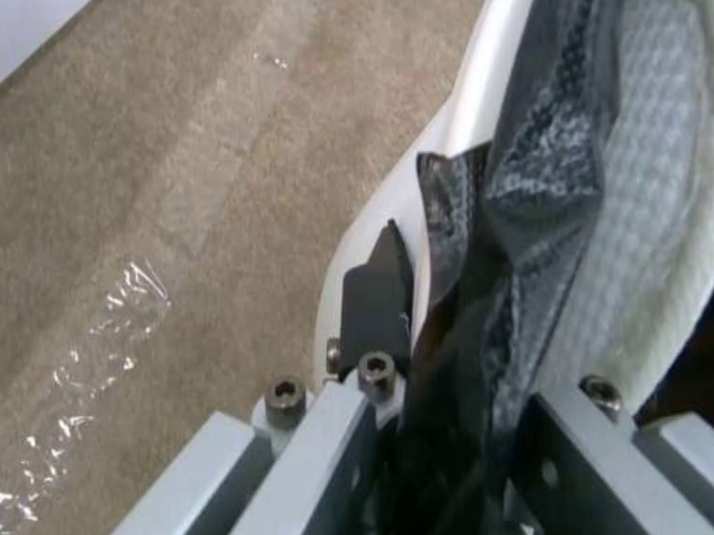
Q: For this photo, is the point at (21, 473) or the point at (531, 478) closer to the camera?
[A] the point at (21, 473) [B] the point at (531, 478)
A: B
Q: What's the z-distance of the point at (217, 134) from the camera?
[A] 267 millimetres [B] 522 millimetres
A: B
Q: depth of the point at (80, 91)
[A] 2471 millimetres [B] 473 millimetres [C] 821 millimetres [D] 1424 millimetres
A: B
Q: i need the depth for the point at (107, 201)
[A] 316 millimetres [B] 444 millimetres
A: B
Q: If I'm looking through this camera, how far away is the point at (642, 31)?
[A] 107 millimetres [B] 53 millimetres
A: A
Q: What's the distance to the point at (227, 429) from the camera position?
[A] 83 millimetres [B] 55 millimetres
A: A
